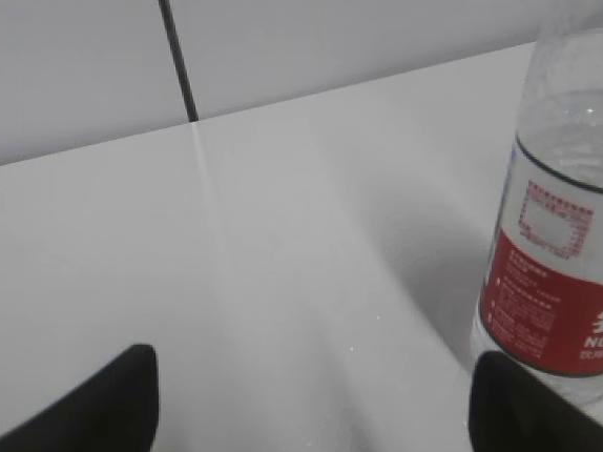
**how much do we shift the wrist sideways to center the fingers on the bottle at <573, 262>
Give it in cm. A rough figure will do.**
8 cm right

**Estimate how much forward motion is left before the fingertips draw even with the bottle at <573, 262>. Give it in cm. A rough figure will do.**
5 cm

